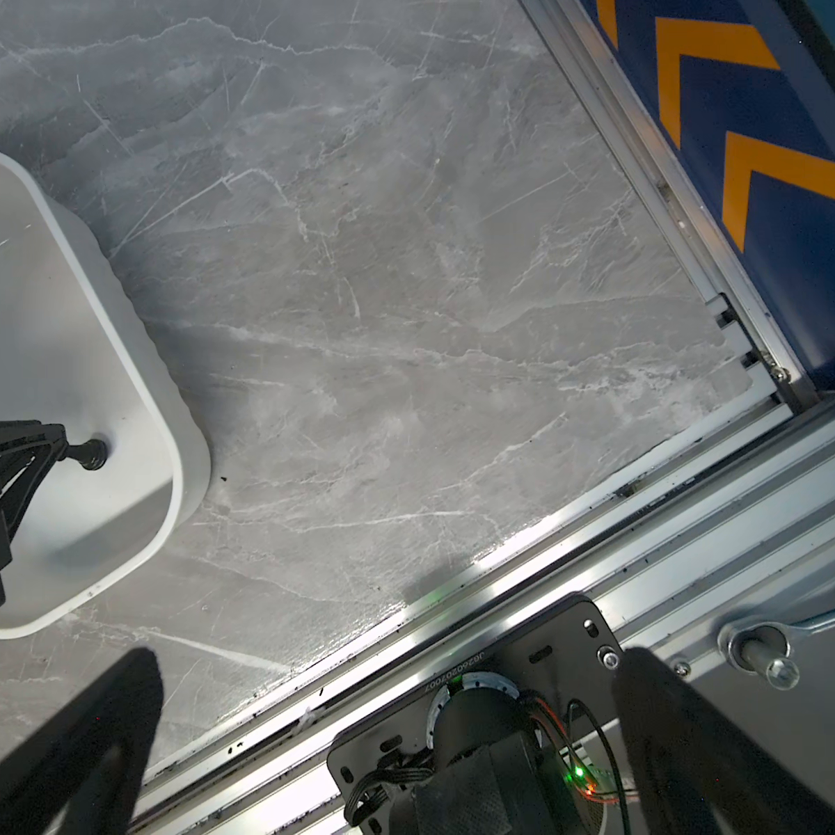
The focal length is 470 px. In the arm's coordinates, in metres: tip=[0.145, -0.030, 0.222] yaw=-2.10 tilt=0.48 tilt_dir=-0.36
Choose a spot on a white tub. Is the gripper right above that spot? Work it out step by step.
White tub: pixel (46, 352)
Going straight down, the gripper lands at: (409, 485)
Error right in the image ≈ -0.249 m
Error up in the image ≈ 0.086 m
Image right, in the arm's axes = (cos(yaw), sin(yaw)) = (cos(-2.10), sin(-2.10)) = (-0.505, -0.863)
Image up, in the arm's axes = (-sin(yaw), cos(yaw)) = (0.863, -0.505)
Move = error right × image right + error up × image up = -0.249 × (-0.505, -0.863) + 0.086 × (0.863, -0.505) = (0.200, 0.171) m
Target = tip + move = (0.145, -0.030) + (0.200, 0.171) = (0.345, 0.141) m
Distance to move = √(0.200² + 0.171²) = 0.263 m
Lined up (within 0.02 m)? 0.263 ≥ 0.02, so no
